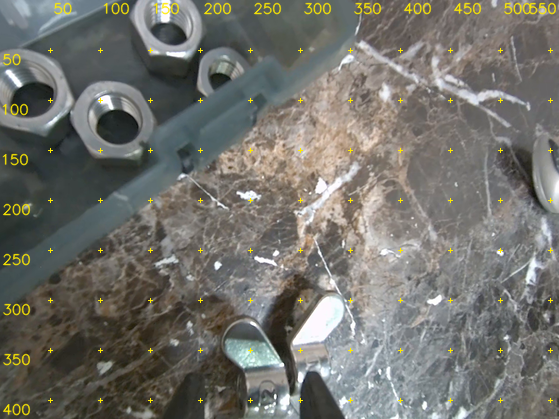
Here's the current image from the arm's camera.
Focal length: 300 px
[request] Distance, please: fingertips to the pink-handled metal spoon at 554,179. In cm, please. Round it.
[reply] 21 cm
